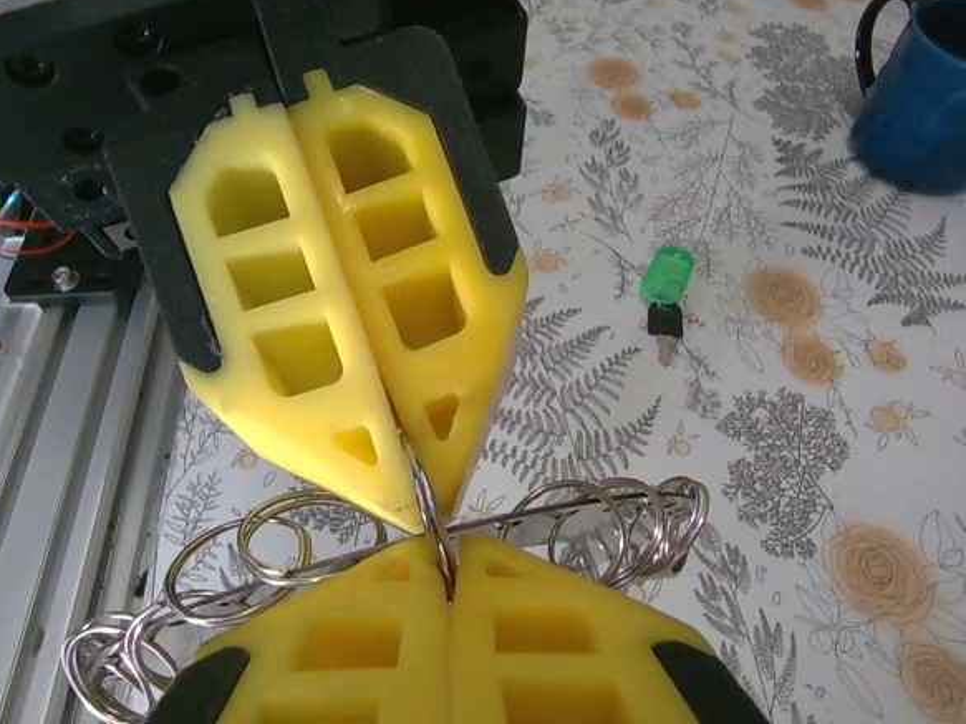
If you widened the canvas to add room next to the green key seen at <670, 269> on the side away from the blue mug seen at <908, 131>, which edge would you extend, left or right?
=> left
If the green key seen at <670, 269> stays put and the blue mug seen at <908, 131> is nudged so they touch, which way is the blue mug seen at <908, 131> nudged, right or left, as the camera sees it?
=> left
